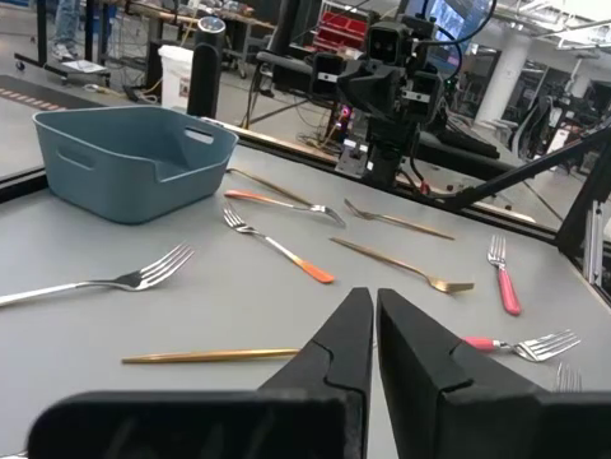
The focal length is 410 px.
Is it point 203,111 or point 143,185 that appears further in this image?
point 203,111

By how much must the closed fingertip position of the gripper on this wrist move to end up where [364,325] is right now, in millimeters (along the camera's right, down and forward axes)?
(-7, -1, -29)

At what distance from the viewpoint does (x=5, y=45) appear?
441.9 cm

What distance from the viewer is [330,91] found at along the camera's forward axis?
591 millimetres

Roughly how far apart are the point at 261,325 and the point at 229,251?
0.12 m

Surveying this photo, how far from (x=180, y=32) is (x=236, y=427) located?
532.9 centimetres

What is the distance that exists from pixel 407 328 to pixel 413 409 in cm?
1.5

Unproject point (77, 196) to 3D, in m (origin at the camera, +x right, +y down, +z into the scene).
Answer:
(-0.228, -0.033, 0.430)

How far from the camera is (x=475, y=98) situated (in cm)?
384.0

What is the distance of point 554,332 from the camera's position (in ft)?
1.45

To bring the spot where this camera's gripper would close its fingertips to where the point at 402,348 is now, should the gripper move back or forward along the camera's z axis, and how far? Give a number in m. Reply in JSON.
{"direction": "back", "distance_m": 0.032}

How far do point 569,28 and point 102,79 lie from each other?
4.45 meters

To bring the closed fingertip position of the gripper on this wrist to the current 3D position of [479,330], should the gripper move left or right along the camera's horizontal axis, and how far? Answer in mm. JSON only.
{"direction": "right", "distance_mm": 161}

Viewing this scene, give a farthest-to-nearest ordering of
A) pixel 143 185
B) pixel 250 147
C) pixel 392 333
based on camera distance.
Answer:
pixel 250 147, pixel 143 185, pixel 392 333

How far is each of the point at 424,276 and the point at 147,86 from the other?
4353mm

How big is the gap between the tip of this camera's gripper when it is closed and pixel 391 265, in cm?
39.7

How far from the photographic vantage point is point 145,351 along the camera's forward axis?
0.29m

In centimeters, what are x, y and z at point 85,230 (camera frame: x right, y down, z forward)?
(-20.8, 0.1, 40.7)

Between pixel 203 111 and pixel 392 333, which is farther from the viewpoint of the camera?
pixel 203 111

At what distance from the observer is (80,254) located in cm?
37.0

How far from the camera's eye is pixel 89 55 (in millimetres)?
4256

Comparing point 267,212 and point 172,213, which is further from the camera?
point 267,212

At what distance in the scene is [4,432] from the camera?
218 millimetres

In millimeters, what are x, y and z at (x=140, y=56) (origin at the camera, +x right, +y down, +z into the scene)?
(-1780, -1875, 4618)

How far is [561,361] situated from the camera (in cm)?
39.4

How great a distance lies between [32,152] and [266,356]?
2777 mm

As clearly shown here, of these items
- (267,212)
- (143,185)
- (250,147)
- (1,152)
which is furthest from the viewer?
(1,152)
